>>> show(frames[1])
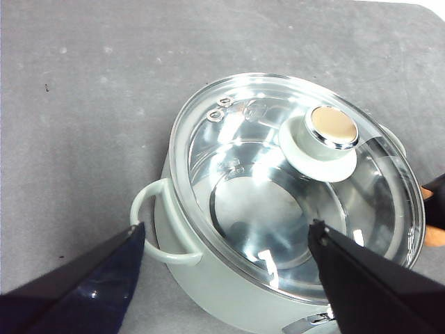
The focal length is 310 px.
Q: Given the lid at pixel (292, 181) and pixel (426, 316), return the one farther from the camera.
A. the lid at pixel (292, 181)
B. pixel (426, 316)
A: A
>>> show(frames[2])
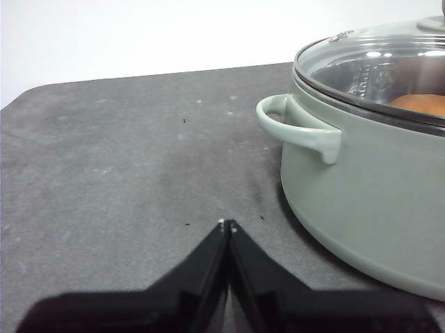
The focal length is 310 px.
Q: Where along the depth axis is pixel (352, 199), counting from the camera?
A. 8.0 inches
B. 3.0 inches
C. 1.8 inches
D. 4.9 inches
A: A
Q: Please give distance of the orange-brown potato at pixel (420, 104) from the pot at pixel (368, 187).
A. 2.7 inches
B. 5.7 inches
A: B
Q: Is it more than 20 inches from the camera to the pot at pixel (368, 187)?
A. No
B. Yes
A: A
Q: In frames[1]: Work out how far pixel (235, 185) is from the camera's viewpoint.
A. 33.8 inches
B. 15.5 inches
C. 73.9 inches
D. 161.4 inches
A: B
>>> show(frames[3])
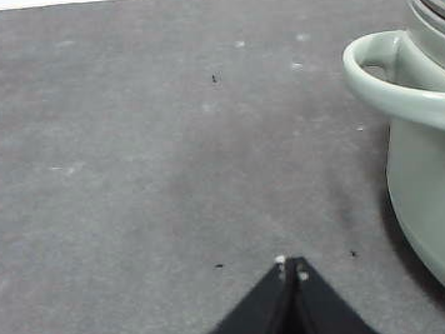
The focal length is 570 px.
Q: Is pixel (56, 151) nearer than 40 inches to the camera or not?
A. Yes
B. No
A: A
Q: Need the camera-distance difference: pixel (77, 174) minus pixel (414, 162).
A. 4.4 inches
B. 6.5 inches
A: B
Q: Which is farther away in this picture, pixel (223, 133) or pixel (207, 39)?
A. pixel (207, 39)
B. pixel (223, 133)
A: A
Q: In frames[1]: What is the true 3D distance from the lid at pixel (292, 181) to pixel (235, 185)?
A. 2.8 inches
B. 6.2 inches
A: A
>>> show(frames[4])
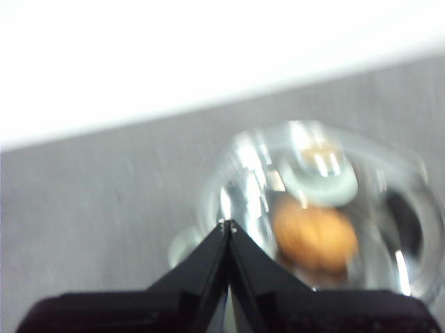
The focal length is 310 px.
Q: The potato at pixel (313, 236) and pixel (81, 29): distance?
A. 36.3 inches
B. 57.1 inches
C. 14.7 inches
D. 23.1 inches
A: D
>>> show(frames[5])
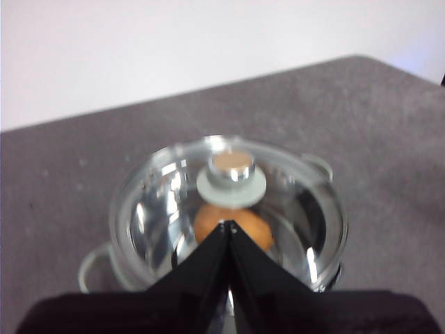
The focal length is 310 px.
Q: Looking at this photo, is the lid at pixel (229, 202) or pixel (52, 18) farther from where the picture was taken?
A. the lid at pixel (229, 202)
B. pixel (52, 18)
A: B
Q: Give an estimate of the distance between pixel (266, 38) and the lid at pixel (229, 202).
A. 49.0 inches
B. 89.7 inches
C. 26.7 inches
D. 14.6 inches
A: C
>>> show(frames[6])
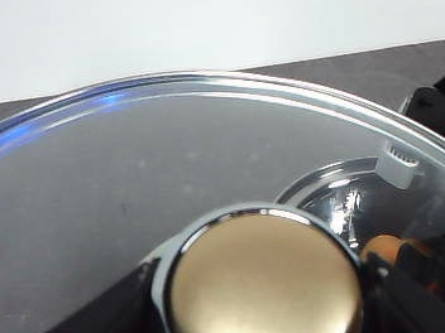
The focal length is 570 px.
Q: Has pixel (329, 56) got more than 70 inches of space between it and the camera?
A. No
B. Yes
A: A
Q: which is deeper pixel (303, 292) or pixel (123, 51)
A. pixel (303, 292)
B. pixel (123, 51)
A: B
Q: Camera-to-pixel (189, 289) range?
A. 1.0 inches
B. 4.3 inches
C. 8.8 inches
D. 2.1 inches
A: B
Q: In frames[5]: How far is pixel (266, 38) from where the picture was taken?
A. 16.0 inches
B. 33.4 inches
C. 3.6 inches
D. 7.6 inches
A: B
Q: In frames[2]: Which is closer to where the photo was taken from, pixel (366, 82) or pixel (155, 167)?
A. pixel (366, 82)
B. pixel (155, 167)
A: A
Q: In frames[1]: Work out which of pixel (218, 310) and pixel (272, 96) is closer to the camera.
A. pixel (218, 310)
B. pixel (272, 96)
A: A
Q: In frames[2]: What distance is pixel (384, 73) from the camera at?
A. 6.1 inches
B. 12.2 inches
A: B
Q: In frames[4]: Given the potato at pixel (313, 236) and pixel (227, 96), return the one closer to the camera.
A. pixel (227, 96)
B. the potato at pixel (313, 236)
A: B
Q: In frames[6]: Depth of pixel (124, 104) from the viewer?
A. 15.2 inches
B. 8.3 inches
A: B
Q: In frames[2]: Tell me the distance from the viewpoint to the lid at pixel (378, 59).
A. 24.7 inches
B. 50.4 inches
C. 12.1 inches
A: C
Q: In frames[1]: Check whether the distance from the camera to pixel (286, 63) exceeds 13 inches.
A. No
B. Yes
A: B
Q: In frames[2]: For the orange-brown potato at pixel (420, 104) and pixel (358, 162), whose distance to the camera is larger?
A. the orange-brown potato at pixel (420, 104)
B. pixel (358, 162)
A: A
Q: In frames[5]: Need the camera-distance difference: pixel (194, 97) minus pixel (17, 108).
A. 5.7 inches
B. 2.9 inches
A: A
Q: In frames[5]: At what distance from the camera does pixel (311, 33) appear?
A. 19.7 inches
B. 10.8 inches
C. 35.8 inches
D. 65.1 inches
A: C
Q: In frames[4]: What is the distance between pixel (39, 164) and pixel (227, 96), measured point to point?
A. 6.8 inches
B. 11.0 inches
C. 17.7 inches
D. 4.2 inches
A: C
